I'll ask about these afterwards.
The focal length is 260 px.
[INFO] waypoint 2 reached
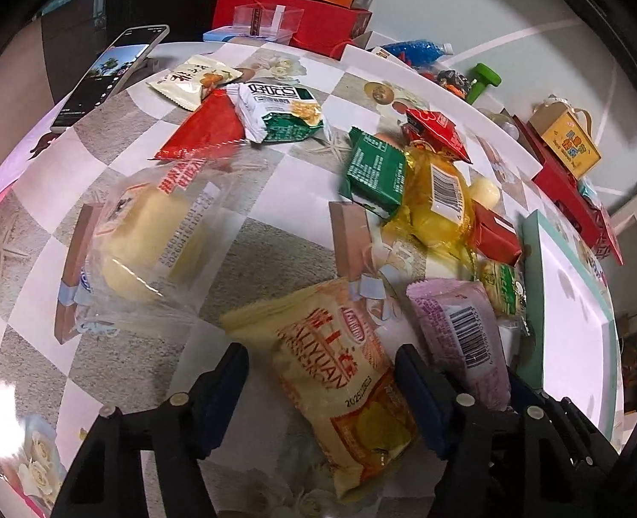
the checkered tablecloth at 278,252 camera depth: 150mm
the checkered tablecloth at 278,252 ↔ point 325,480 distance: 129mm
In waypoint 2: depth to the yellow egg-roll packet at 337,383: 92mm
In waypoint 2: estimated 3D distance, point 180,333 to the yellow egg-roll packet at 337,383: 81mm
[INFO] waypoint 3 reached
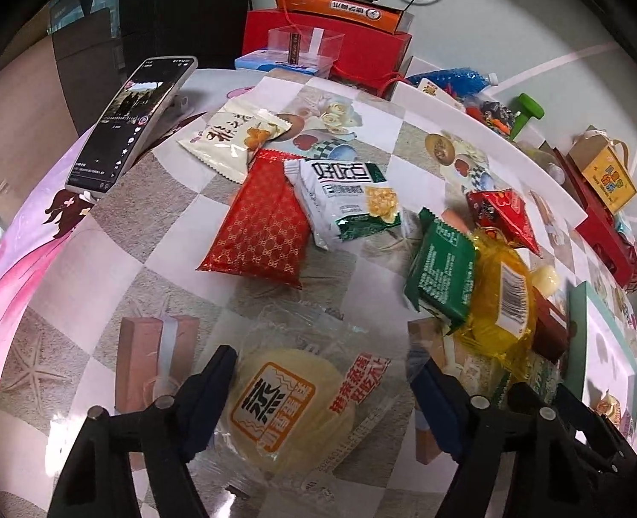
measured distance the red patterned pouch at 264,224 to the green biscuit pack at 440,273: 113mm
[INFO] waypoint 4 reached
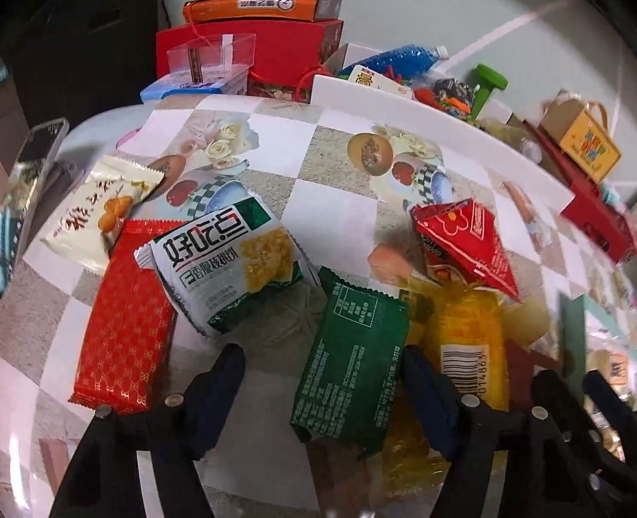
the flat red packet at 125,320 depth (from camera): 107mm
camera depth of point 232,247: 117mm
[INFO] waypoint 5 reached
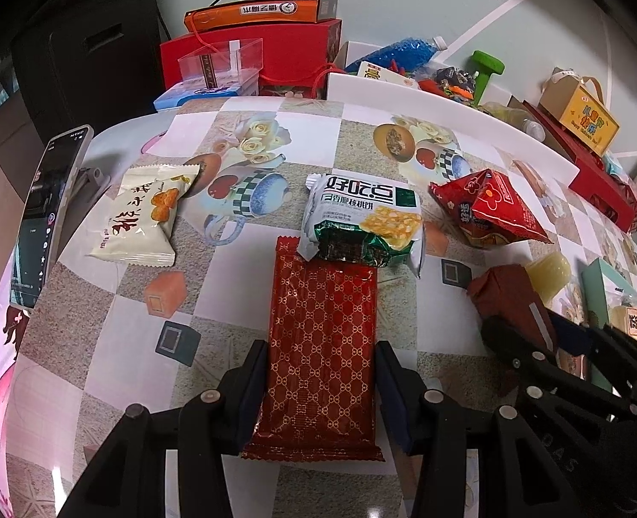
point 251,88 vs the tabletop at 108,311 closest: The tabletop at 108,311
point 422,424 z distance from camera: 65mm
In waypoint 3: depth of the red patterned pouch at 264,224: 159mm
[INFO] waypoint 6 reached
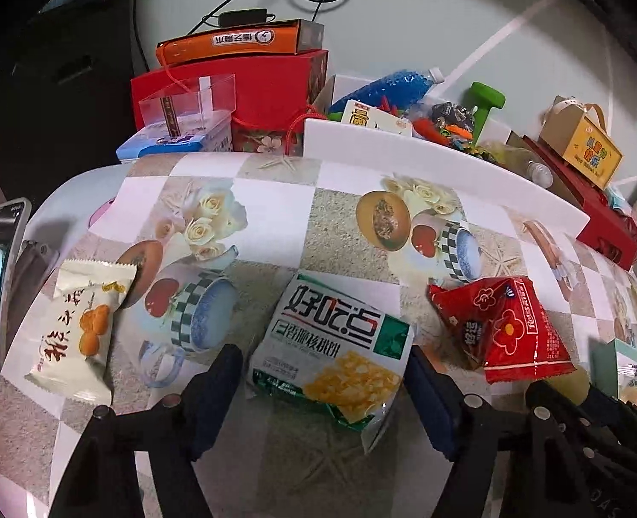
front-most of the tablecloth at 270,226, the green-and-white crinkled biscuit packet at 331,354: The green-and-white crinkled biscuit packet
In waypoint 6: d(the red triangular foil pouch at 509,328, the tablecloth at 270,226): 147mm
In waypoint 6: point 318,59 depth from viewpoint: 322mm
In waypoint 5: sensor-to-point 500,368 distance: 122mm
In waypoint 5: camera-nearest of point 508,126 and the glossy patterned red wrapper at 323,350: The glossy patterned red wrapper at 323,350
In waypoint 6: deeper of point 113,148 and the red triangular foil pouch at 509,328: Point 113,148
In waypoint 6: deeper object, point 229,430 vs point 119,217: Point 119,217
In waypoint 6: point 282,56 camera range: 268mm
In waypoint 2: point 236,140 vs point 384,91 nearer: Point 236,140
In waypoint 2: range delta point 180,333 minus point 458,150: -81mm
